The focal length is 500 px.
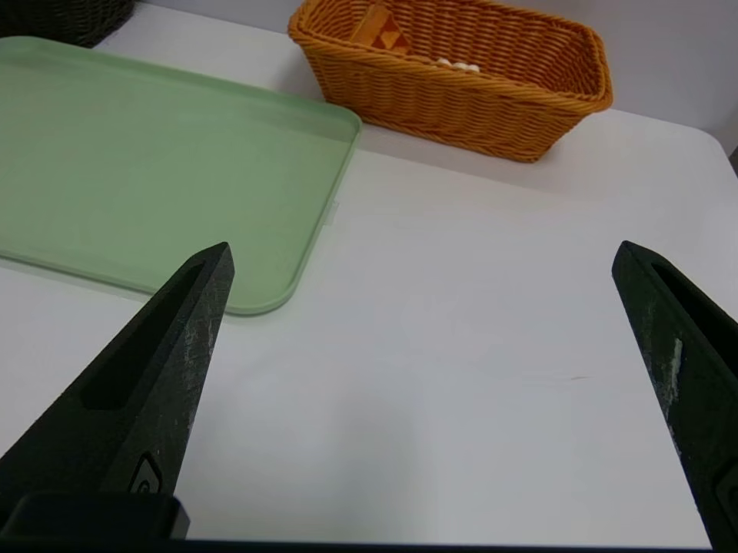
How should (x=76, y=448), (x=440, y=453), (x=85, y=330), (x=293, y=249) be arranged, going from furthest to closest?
1. (x=293, y=249)
2. (x=85, y=330)
3. (x=440, y=453)
4. (x=76, y=448)

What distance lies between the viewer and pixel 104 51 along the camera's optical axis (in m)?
0.535

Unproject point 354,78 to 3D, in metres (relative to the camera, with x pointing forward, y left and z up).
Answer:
(0.450, 0.013, 0.178)

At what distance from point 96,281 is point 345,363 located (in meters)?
0.175

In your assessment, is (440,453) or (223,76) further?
(223,76)

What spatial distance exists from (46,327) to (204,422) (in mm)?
121

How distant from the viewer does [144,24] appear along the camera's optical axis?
0.585 meters

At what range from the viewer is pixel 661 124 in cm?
57.9

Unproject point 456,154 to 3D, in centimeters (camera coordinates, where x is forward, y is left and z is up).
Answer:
(48.4, -8.5, 11.9)

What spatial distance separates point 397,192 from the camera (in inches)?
17.11

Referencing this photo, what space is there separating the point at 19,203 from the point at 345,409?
287 millimetres

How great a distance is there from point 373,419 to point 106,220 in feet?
0.801

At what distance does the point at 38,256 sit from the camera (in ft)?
1.114

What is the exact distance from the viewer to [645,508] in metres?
0.275

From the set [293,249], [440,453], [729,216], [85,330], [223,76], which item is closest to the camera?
[440,453]

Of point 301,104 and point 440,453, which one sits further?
point 301,104

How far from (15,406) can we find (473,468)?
0.836ft

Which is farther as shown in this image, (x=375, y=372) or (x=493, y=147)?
(x=493, y=147)

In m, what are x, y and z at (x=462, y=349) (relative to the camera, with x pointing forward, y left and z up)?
(0.332, -0.063, -0.049)

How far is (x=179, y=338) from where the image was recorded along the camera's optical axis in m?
0.089

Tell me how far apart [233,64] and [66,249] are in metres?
0.300

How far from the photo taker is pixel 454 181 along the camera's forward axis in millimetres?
455

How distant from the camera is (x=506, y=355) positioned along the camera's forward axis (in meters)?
0.333
